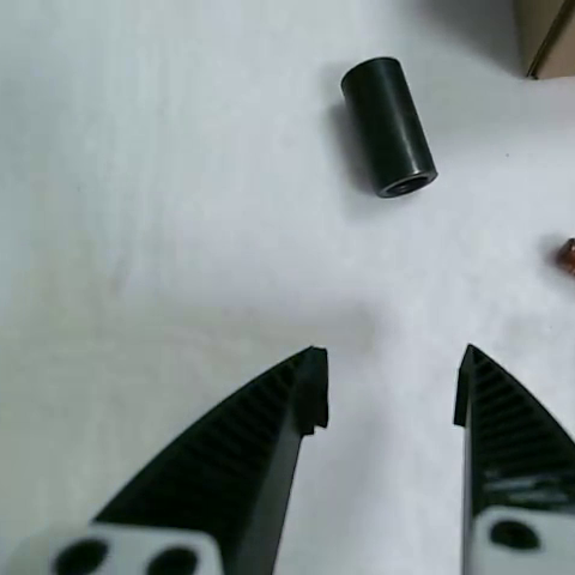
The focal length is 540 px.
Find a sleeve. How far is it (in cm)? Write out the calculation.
Location: (388, 127)
Edges: (366, 62), (410, 192)
Size in the image = √((410 - 366)² + (192 - 62)²) = 137 px
Physical size ≈ 3.9 cm
Distance = focal length · physical size / size in the image = 540 · 3.9 / 137 = 15.4 cm
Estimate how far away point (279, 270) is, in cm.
16.7
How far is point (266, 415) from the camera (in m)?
0.107
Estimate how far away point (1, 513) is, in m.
0.159
